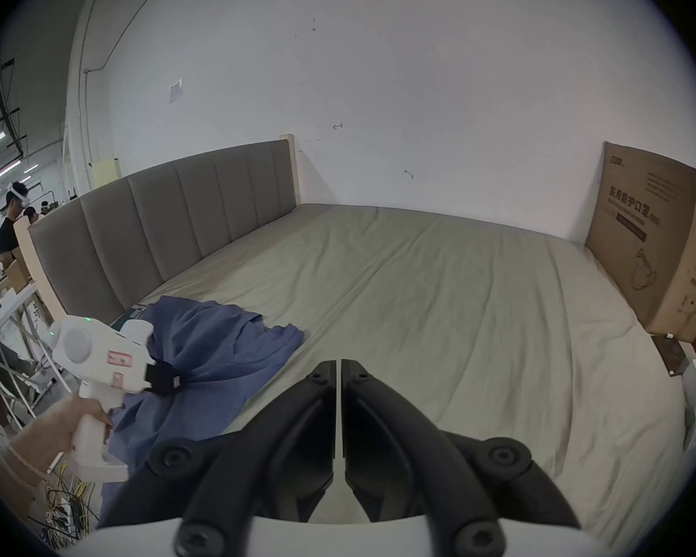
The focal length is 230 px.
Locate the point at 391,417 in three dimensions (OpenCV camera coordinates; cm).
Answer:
(1.4, 4.6, 6.6)

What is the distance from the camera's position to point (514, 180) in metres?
0.759

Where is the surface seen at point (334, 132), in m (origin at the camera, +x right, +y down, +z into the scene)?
(-0.058, -0.690, 0.953)

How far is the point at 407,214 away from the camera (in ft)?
3.136

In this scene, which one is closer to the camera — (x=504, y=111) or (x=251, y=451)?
(x=251, y=451)

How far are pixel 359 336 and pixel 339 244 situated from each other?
38.9 cm

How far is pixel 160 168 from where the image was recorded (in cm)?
48.7

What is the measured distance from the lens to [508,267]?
0.569 meters

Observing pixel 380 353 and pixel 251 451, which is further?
pixel 380 353

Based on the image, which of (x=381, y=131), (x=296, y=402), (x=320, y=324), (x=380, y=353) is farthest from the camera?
(x=381, y=131)

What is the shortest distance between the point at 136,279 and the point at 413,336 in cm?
74.7

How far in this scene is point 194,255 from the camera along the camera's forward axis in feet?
2.220

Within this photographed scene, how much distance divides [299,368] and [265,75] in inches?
54.43

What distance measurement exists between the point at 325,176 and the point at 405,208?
0.432 m

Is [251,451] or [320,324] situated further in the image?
[320,324]

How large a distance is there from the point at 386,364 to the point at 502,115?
100.6cm

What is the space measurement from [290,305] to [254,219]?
599 millimetres

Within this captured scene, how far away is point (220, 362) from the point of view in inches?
13.89

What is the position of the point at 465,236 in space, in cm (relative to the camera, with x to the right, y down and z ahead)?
(42.2, -14.8, 75.5)

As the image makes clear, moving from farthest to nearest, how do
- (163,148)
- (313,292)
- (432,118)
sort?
(163,148), (432,118), (313,292)

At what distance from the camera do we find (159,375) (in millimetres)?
229

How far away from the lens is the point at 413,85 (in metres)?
0.712

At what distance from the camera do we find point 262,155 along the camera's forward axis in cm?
86.5
